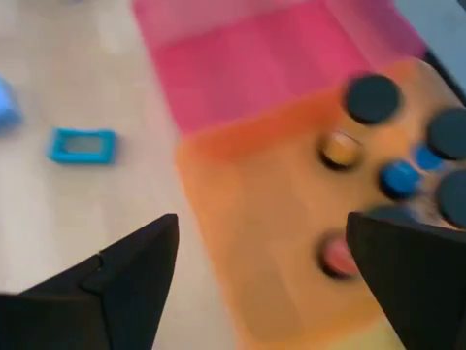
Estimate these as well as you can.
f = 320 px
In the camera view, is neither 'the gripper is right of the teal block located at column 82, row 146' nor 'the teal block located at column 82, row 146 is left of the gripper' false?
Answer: yes
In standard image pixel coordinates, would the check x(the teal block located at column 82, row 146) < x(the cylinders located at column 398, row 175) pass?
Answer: yes
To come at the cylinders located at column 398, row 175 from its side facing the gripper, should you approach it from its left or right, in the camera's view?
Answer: left
